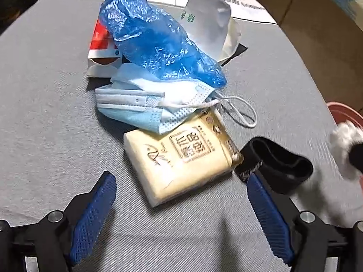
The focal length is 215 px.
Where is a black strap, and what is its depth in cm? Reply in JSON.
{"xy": [280, 166], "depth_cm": 15.4}
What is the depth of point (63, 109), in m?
0.169
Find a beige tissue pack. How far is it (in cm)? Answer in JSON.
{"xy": [182, 162], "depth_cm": 13.7}
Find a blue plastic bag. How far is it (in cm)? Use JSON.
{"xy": [155, 41], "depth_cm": 15.3}
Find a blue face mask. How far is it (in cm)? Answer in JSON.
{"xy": [144, 107], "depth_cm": 14.9}
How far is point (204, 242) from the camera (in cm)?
13.0
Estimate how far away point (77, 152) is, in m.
0.150
